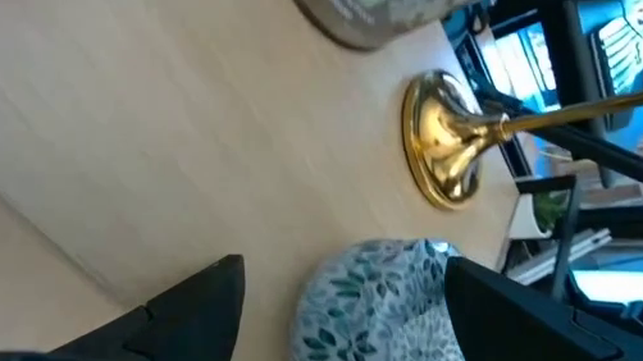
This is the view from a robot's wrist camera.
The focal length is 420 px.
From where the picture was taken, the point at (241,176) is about 0.120 metres away.
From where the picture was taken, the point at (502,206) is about 0.250 metres away.
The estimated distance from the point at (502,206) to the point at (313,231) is 0.157 metres.
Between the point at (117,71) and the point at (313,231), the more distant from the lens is the point at (313,231).
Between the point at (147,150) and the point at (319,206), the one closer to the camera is the point at (147,150).
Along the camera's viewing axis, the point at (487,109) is 0.534 metres out.
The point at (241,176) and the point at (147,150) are 0.028 metres apart.
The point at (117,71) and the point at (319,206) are 0.073 metres apart.
